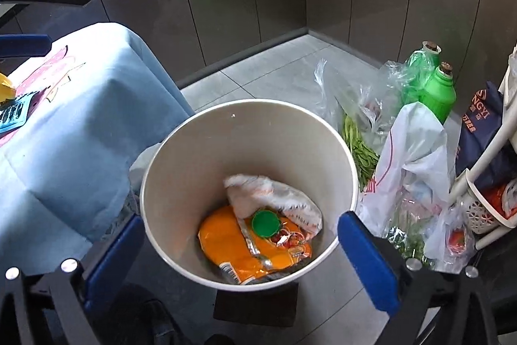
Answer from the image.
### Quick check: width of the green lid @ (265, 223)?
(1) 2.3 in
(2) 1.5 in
2

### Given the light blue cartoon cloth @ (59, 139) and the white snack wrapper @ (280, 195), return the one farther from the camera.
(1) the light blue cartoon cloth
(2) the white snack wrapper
2

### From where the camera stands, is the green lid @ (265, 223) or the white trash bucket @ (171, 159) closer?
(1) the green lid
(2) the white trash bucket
2

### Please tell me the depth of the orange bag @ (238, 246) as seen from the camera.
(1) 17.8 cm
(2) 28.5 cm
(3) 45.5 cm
2

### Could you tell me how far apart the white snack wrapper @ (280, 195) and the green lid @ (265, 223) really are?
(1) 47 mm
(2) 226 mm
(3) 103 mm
1

